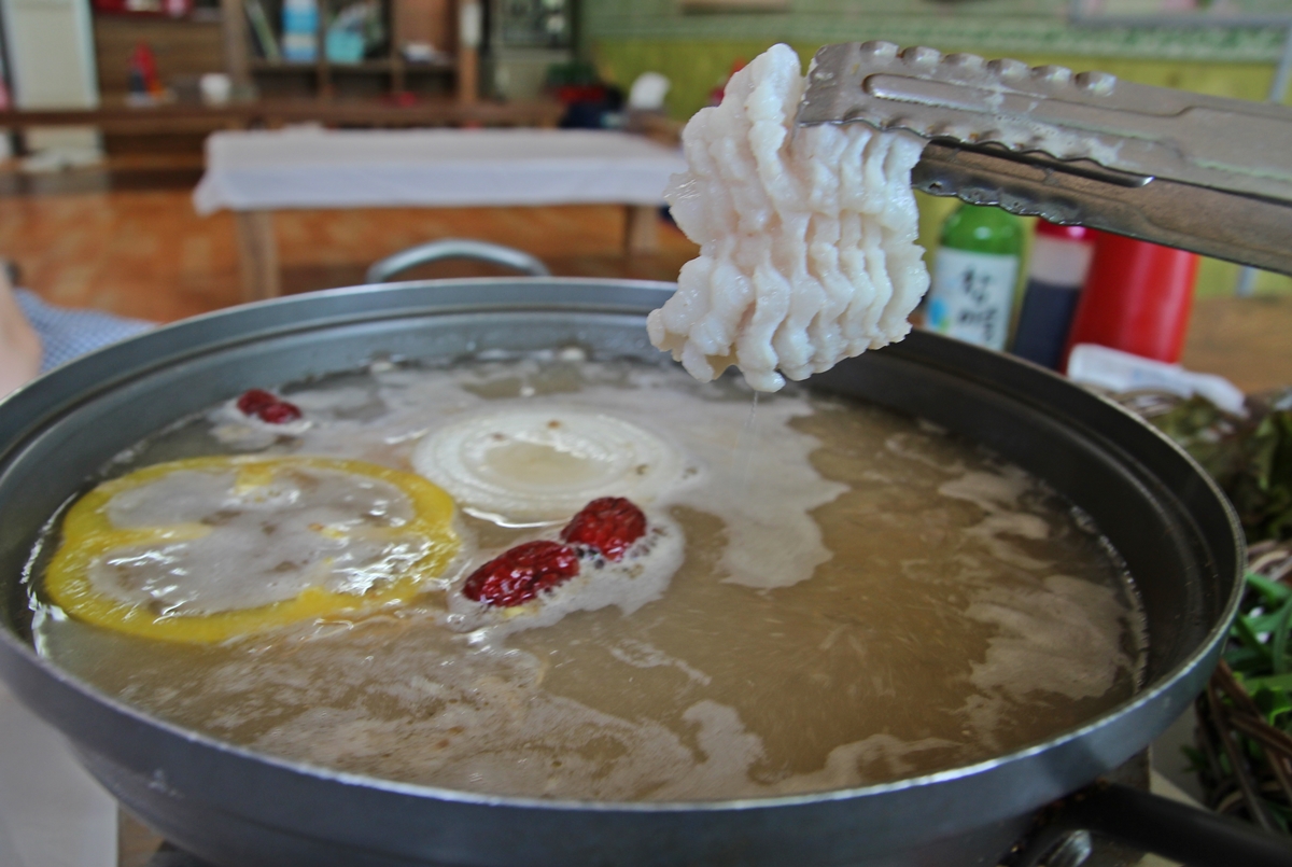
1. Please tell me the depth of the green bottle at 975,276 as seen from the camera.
about 98.1 centimetres
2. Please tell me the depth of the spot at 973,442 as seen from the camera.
about 81.1 centimetres
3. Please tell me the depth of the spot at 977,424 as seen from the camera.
about 80.5 centimetres
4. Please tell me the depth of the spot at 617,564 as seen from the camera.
about 66.4 centimetres
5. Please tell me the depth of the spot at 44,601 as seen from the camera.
about 62.5 centimetres
